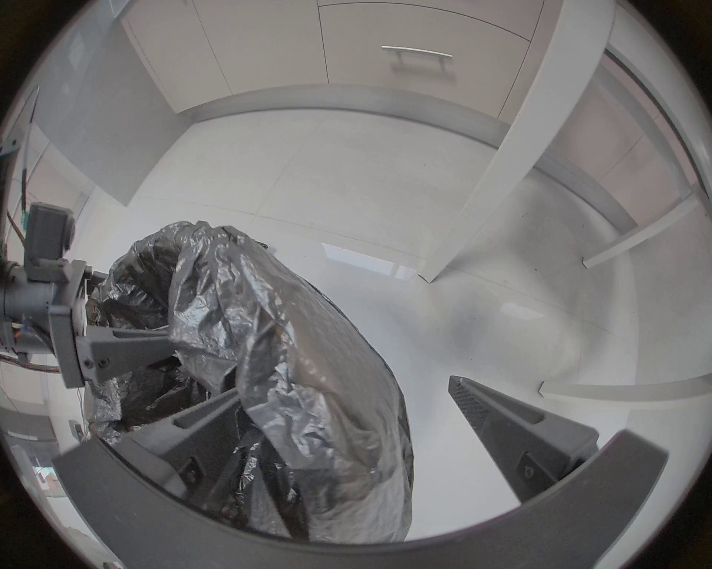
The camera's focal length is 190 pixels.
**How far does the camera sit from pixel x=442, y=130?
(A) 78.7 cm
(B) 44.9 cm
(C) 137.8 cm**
(B) 44.9 cm

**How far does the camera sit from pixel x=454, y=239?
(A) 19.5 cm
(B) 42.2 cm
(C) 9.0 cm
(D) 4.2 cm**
(A) 19.5 cm

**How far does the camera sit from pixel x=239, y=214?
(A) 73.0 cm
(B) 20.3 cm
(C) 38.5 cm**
(C) 38.5 cm

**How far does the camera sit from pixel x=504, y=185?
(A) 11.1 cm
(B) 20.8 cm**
(A) 11.1 cm

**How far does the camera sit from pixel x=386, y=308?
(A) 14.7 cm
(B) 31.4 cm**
(B) 31.4 cm

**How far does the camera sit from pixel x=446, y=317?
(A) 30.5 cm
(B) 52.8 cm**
(A) 30.5 cm

